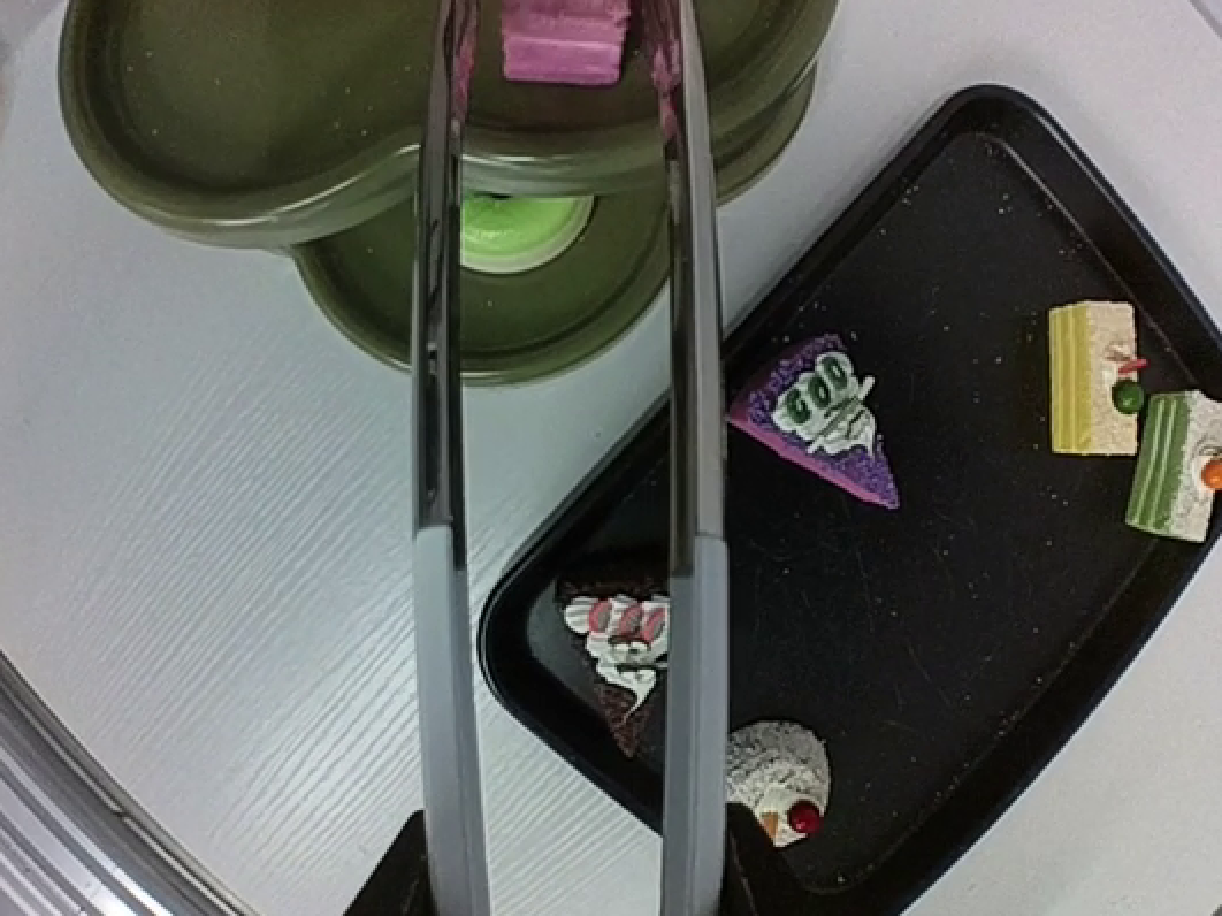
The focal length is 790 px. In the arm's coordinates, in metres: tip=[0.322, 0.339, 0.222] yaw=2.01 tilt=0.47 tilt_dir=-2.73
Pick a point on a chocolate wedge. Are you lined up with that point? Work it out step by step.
Chocolate wedge: pixel (615, 650)
Going straight down, the gripper lands at: (575, 590)
Offset right in the picture: about 0.014 m
Offset up in the picture: about -0.022 m
Picture right, in the arm's axes = (cos(yaw), sin(yaw)) = (cos(2.01), sin(2.01)) = (-0.425, 0.905)
Picture up, in the arm's axes = (-sin(yaw), cos(yaw)) = (-0.905, -0.425)
Move = offset right * picture right + offset up * picture up = 0.014 * (-0.425, 0.905) + (-0.022) * (-0.905, -0.425) = (0.014, 0.022) m
New position = tip + move = (0.322, 0.339) + (0.014, 0.022) = (0.336, 0.361) m
Length of the move = sqrt(0.014^2 + 0.022^2) = 0.026 m
Lined up (within 0.02 m)? 0.026 >= 0.02, so no
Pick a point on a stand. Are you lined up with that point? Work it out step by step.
Stand: pixel (212, 97)
Going straight down, the gripper lands at: (575, 590)
Offset right in the picture: about -0.094 m
Offset up in the picture: about 0.145 m
Picture right, in the arm's axes = (cos(yaw), sin(yaw)) = (cos(2.01), sin(2.01)) = (-0.425, 0.905)
Picture up, in the arm's axes = (-sin(yaw), cos(yaw)) = (-0.905, -0.425)
Move = offset right * picture right + offset up * picture up = -0.094 * (-0.425, 0.905) + 0.145 * (-0.905, -0.425) = (-0.091, -0.147) m
New position = tip + move = (0.322, 0.339) + (-0.091, -0.147) = (0.231, 0.192) m
Length of the move = sqrt((-0.091)^2 + (-0.147)^2) = 0.173 m
Lined up (within 0.02 m)? 0.173 >= 0.02, so no
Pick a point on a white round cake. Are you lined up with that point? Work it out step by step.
White round cake: pixel (776, 774)
Going straight down, the gripper lands at: (575, 590)
Offset right in the picture: about 0.078 m
Offset up in the picture: about -0.080 m
Picture right, in the arm's axes = (cos(yaw), sin(yaw)) = (cos(2.01), sin(2.01)) = (-0.425, 0.905)
Picture up, in the arm's axes = (-sin(yaw), cos(yaw)) = (-0.905, -0.425)
Move = offset right * picture right + offset up * picture up = 0.078 * (-0.425, 0.905) + (-0.080) * (-0.905, -0.425) = (0.039, 0.105) m
New position = tip + move = (0.322, 0.339) + (0.039, 0.105) = (0.361, 0.444) m
Length of the move = sqrt(0.039^2 + 0.105^2) = 0.112 m
Lined up (within 0.02 m)? 0.112 >= 0.02, so no
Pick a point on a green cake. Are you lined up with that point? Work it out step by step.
Green cake: pixel (512, 229)
Going straight down, the gripper lands at: (575, 590)
Offset right in the picture: about -0.021 m
Offset up in the picture: about 0.131 m
Picture right, in the arm's axes = (cos(yaw), sin(yaw)) = (cos(2.01), sin(2.01)) = (-0.425, 0.905)
Picture up, in the arm's axes = (-sin(yaw), cos(yaw)) = (-0.905, -0.425)
Move = offset right * picture right + offset up * picture up = -0.021 * (-0.425, 0.905) + 0.131 * (-0.905, -0.425) = (-0.110, -0.075) m
New position = tip + move = (0.322, 0.339) + (-0.110, -0.075) = (0.212, 0.264) m
Length of the move = sqrt((-0.110)^2 + (-0.075)^2) = 0.133 m
Lined up (within 0.02 m)? 0.133 >= 0.02, so no
